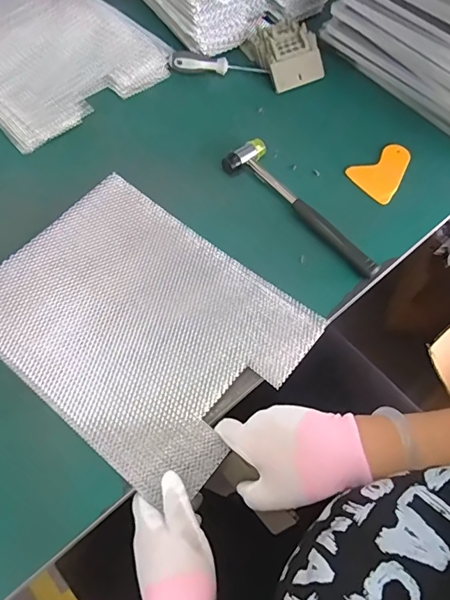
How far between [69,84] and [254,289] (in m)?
0.417

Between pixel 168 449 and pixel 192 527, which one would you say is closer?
pixel 192 527

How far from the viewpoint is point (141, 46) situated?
25.98 inches

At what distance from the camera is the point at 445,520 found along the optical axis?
261mm

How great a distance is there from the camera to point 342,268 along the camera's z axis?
0.530 meters

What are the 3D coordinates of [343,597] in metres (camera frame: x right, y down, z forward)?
(0.071, 0.180, 0.263)

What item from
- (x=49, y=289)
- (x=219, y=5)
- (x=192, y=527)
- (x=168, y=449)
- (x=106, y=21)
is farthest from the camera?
(x=106, y=21)

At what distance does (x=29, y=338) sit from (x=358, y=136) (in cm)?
51.1

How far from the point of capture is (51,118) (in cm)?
59.6

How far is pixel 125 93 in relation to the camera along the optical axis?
639 mm

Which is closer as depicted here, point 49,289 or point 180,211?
point 49,289

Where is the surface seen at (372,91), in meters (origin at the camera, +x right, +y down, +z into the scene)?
(0.226, -0.319, 0.665)

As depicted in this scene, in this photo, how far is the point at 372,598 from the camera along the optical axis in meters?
0.259

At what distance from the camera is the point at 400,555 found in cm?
26.5

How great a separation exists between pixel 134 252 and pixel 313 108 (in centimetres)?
34.5

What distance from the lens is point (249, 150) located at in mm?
576

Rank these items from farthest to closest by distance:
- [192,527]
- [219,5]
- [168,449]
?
[219,5], [168,449], [192,527]

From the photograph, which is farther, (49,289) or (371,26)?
(371,26)

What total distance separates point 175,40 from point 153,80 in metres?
0.099

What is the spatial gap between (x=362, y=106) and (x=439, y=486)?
552mm

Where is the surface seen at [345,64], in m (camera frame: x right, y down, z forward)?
(0.186, -0.365, 0.673)

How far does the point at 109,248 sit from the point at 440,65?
0.495 meters

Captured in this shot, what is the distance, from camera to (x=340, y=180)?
0.586m
